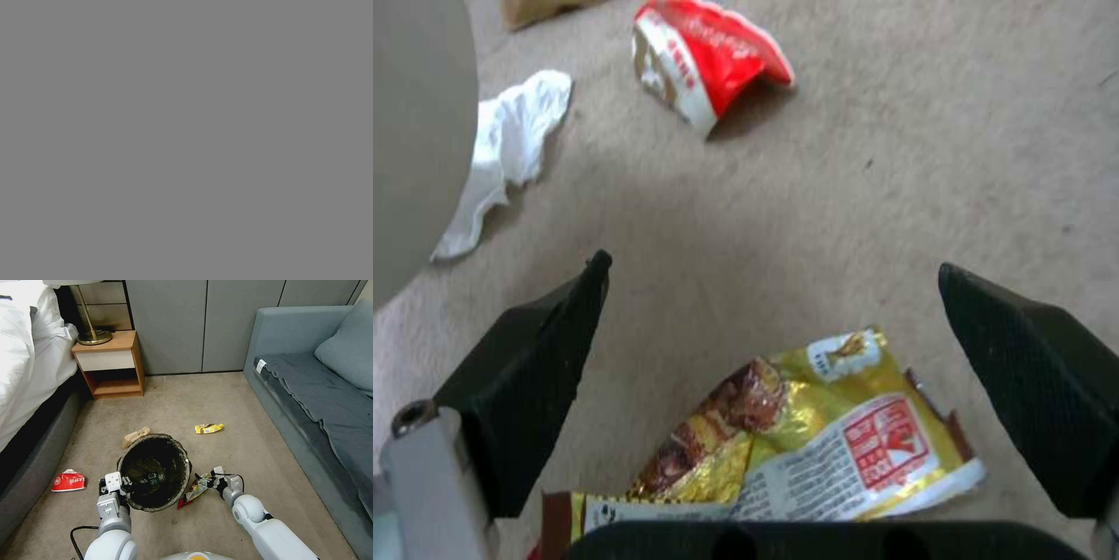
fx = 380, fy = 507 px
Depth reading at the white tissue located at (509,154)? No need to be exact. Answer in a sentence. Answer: In camera coordinates, the white tissue located at (509,154) has a depth of 13 inches.
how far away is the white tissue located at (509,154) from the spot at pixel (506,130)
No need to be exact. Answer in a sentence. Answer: Measured in 3D, the distance from the spot at pixel (506,130) to the white tissue located at (509,154) is 1 inch.
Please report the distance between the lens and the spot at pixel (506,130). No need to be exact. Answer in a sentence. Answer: The spot at pixel (506,130) has a depth from the camera of 14 inches.
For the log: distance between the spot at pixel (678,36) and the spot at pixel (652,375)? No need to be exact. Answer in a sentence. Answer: Going straight from the spot at pixel (678,36) to the spot at pixel (652,375) covers 8 inches.
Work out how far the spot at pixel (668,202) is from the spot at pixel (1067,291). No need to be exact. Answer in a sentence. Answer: The spot at pixel (1067,291) lies at a distance from the spot at pixel (668,202) of about 10 inches.
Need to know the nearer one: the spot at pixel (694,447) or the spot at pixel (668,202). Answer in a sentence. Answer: Between the spot at pixel (694,447) and the spot at pixel (668,202), the one that comes first in depth is the spot at pixel (694,447).
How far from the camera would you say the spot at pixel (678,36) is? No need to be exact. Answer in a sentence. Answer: In this image, the depth of the spot at pixel (678,36) is roughly 12 inches.
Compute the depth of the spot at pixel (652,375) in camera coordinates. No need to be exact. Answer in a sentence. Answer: The estimated depth of the spot at pixel (652,375) from the camera is 9 inches.
